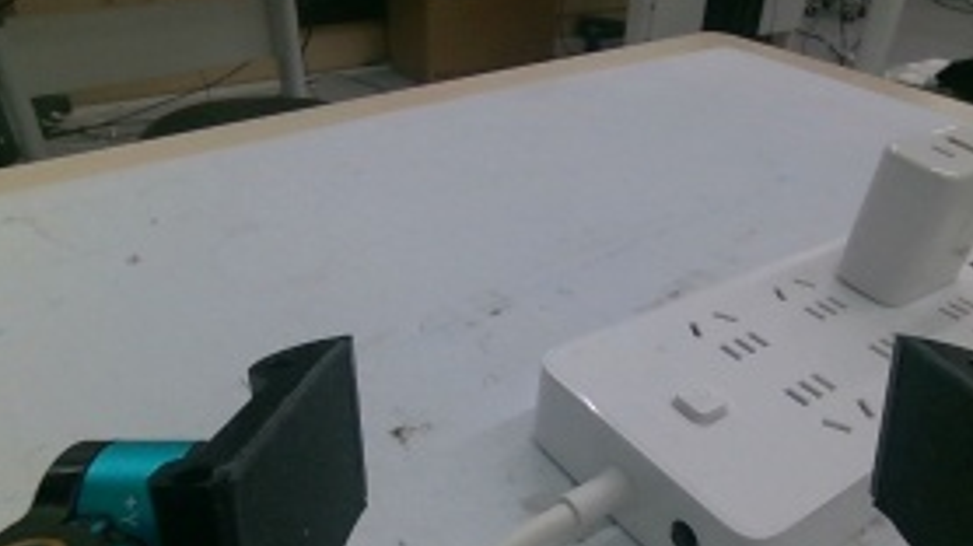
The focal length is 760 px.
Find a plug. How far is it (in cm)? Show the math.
Pixel: (946, 169)
Opposite edges: (878, 302), (964, 129)
Apparent span = √((964 - 878)² + (302 - 129)²) = 193 px
Real span ≈ 6.3 cm
Depth = focal length × real span / apparent span = 760 × 6.3 / 193 = 24.8 cm
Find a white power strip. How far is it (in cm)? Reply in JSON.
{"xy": [715, 397], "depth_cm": 20.8}
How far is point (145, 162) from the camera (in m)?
0.380
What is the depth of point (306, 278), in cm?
30.3
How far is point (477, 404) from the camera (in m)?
0.250
